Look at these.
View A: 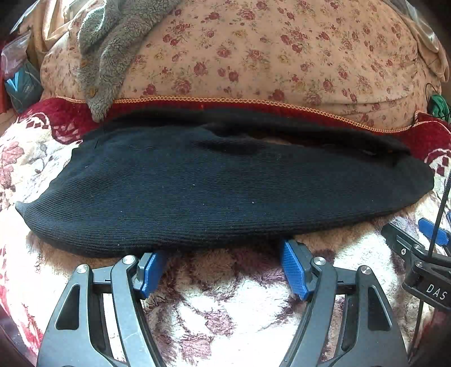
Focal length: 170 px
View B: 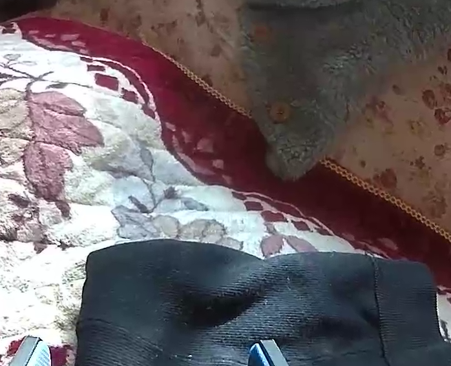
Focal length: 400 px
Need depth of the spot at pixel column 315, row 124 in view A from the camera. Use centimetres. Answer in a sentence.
I'd say 18.7 cm.
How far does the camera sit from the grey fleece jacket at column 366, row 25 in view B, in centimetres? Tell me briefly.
Looks like 48.3 cm.
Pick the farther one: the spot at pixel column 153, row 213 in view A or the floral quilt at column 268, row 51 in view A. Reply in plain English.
Probably the floral quilt at column 268, row 51 in view A.
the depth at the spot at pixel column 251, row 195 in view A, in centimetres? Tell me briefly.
Close to 12.6 cm.
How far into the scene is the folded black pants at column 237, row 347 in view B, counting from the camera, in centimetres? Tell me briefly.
Maybe 21.4 cm.
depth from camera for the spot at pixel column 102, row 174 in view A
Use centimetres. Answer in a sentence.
It's roughly 13.6 cm from the lens.
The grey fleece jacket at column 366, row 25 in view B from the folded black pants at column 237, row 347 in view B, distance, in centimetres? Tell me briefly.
Around 44.8 cm, point to point.
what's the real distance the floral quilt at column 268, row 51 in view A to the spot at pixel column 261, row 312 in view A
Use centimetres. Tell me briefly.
Around 38.9 cm, point to point.
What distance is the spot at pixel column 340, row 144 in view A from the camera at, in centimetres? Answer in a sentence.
I'd say 18.3 cm.
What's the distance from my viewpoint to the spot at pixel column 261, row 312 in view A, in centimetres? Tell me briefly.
Close to 8.1 cm.
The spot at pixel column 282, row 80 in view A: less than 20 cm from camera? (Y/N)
N
